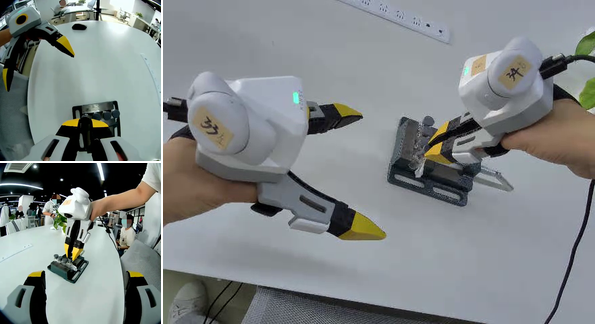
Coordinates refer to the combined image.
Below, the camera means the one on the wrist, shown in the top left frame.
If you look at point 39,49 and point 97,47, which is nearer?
point 97,47

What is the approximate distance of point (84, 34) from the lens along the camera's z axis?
345 mm

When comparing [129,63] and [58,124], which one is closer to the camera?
[58,124]

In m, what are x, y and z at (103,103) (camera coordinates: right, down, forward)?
(0.054, 0.054, 0.157)

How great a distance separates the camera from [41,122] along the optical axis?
0.596ft

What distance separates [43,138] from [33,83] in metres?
0.215

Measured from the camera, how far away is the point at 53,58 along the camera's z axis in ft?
0.925

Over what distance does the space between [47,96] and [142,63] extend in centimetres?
44.6

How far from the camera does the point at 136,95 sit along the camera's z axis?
0.640ft

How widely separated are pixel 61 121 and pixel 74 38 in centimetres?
38.0

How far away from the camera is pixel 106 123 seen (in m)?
0.136

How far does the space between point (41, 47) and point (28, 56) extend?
1.604 meters

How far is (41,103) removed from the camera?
0.683ft

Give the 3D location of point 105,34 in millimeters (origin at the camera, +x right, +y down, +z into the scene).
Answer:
(140, -275, 342)

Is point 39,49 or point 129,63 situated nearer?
point 129,63

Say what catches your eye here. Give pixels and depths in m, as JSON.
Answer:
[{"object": "stopper", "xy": [85, 119], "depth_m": 0.113}]

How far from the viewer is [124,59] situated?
0.261 metres

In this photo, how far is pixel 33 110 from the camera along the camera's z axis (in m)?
0.199
